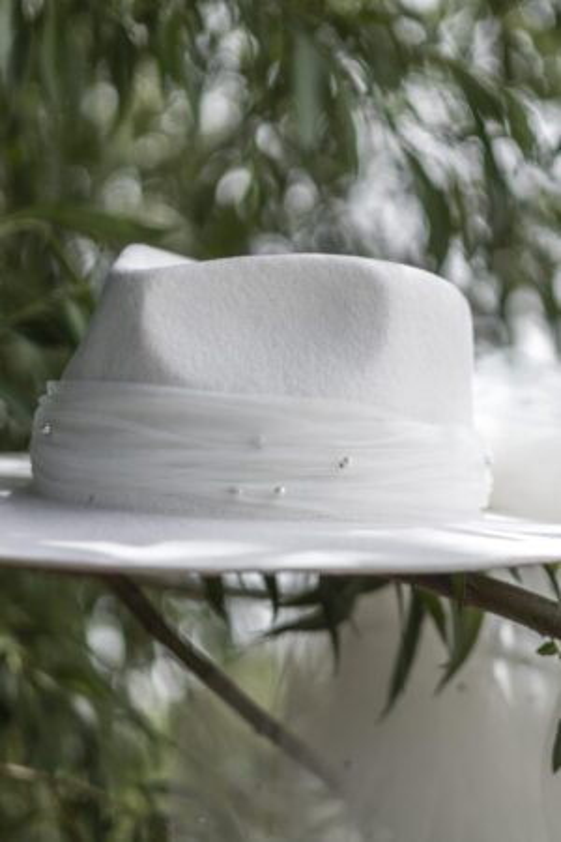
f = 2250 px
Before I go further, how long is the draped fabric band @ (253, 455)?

Roughly 189 millimeters.

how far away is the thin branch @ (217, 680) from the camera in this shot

Roughly 1148 millimeters.

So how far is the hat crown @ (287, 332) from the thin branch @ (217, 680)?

Roughly 259 millimeters.

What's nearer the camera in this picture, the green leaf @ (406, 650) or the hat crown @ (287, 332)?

The hat crown.

